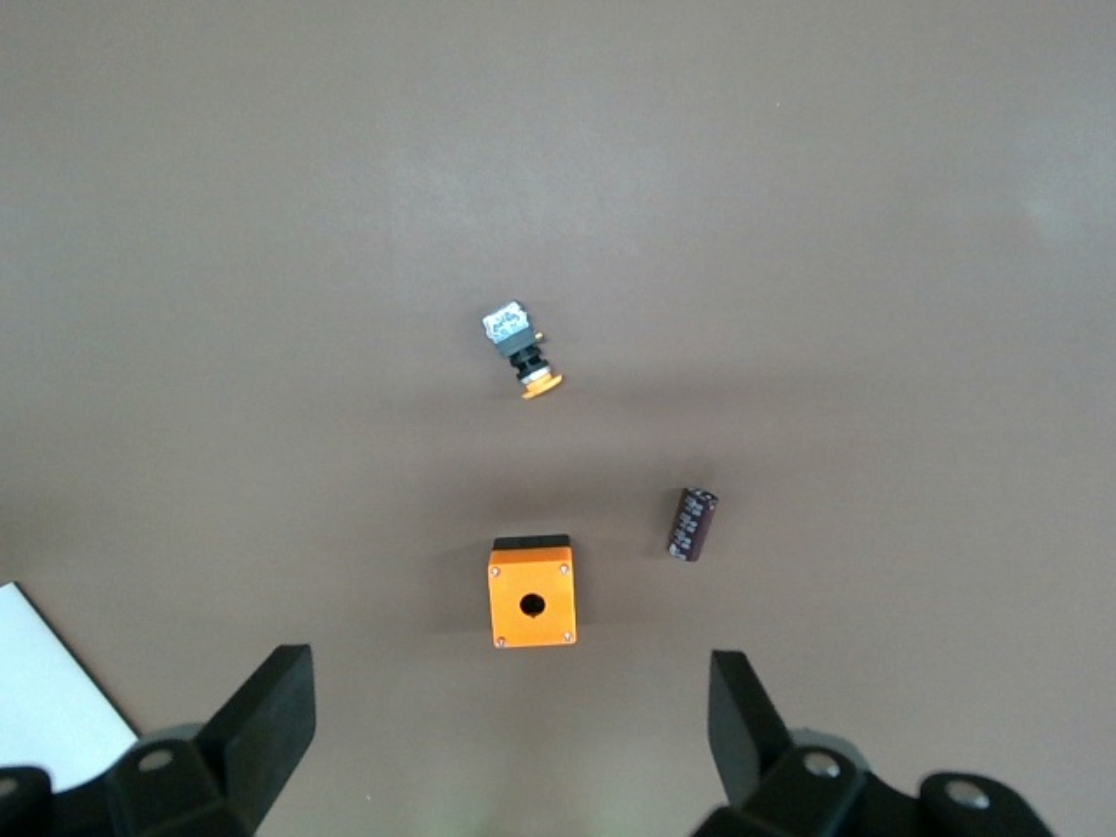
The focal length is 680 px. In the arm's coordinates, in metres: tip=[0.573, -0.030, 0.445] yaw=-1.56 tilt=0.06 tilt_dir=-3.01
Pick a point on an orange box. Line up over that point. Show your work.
Orange box: pixel (529, 567)
Where the gripper would land: (541, 401)
Gap right in the picture ≈ -0.012 m
Gap up in the picture ≈ -0.134 m
Picture right, in the arm's axes = (cos(yaw), sin(yaw)) = (cos(-1.56), sin(-1.56)) = (0.011, -1.000)
Picture up, in the arm's axes = (-sin(yaw), cos(yaw)) = (1.000, 0.011)
Move = gap right × picture right + gap up × picture up = -0.012 × (0.011, -1.000) + (-0.134) × (1.000, 0.011) = (-0.134, 0.011) m
New position = tip + move = (0.573, -0.030) + (-0.134, 0.011) = (0.439, -0.019) m
Distance to move = √((-0.134)² + 0.011²) = 0.134 m
Lined up already (within 0.02 m)? 0.134 ≥ 0.02, so no
